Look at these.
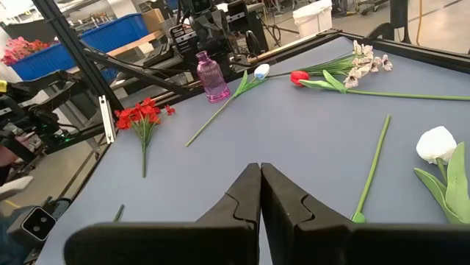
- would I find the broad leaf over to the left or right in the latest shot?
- Right
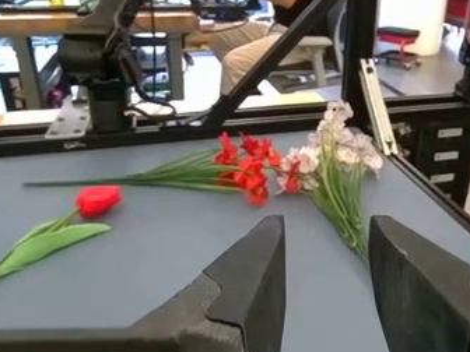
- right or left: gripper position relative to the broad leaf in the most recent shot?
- Right
